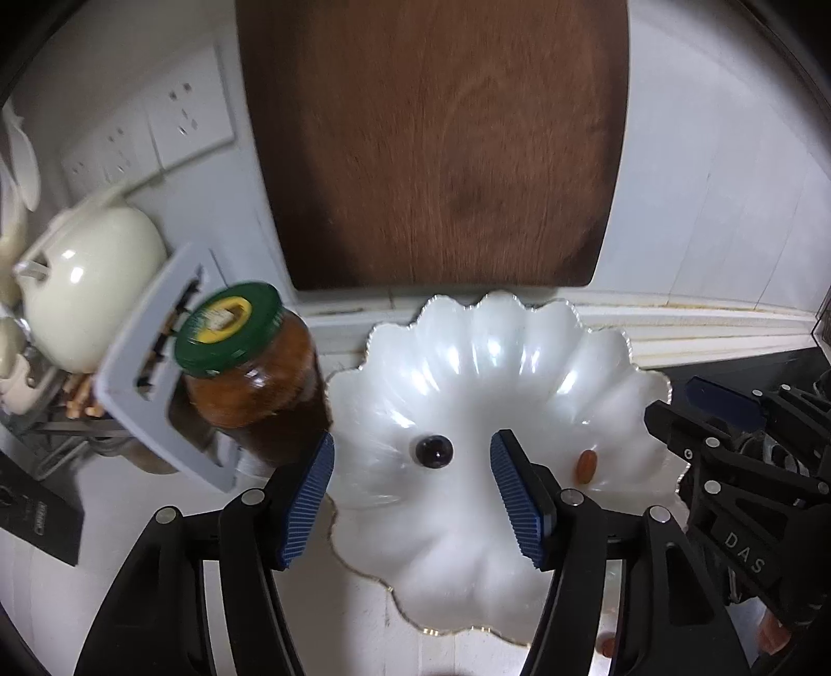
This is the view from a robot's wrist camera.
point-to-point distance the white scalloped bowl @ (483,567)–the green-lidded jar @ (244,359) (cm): 20.6
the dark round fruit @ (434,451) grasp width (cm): 2.8
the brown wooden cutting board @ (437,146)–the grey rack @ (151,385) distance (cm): 24.8
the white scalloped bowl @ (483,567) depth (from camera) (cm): 18.3
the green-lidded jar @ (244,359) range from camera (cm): 16.3
